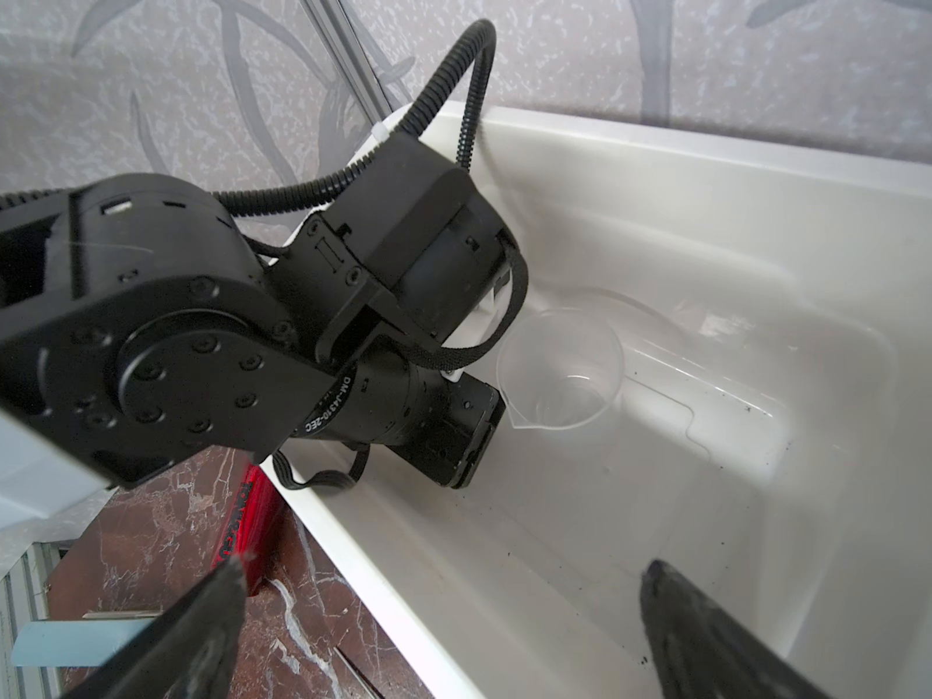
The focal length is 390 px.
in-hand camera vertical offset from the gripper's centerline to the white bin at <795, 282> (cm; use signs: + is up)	3.1
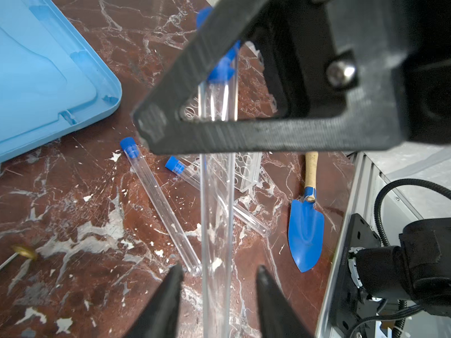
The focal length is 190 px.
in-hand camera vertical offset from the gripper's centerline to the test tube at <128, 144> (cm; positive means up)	1.2
